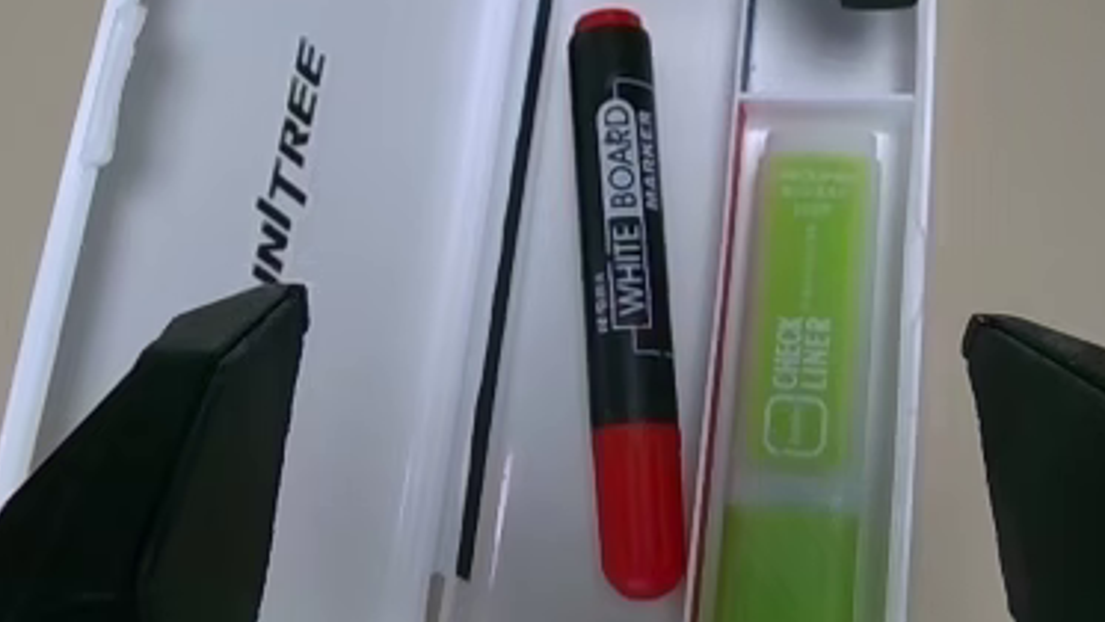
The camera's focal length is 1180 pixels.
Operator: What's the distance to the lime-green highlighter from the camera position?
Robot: 22.3cm
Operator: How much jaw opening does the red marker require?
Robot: 1.7cm
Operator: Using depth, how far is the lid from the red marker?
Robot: 7.4cm
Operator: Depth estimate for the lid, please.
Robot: 22.0cm
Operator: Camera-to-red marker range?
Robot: 23.4cm
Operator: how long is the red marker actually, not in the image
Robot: 12.5cm
